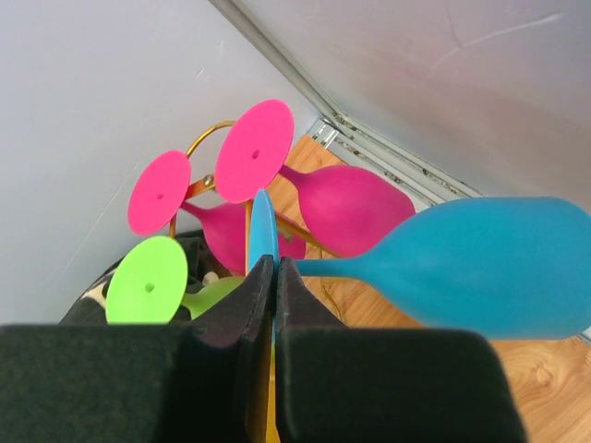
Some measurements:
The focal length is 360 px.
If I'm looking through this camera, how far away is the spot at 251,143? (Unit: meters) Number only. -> 0.25
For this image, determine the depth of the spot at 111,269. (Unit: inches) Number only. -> 24
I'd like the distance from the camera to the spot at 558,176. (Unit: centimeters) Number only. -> 29
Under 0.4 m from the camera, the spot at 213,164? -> No
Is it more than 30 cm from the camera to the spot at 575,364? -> Yes
